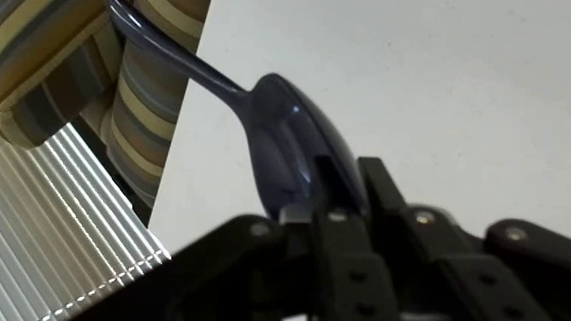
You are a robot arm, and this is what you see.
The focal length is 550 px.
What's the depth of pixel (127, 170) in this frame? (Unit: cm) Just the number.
68.4
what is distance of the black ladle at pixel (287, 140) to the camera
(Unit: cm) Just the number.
17.3
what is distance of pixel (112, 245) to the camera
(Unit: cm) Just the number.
107.5
